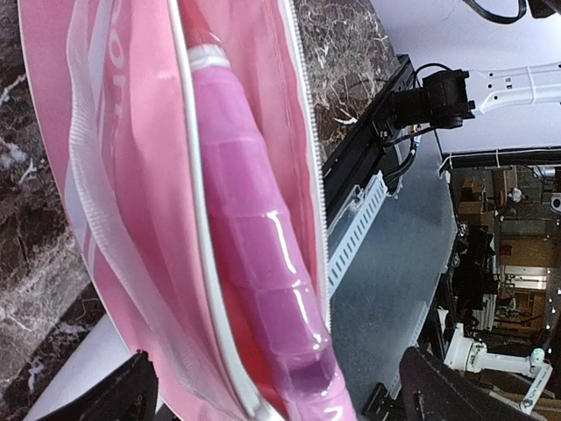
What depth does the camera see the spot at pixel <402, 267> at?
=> 19.9 in
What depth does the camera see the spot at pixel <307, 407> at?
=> 3.6 in
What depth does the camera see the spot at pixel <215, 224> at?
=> 3.5 in
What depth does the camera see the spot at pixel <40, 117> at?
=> 6.0 in
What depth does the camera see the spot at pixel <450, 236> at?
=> 29.1 in
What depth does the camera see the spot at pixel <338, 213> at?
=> 14.4 in
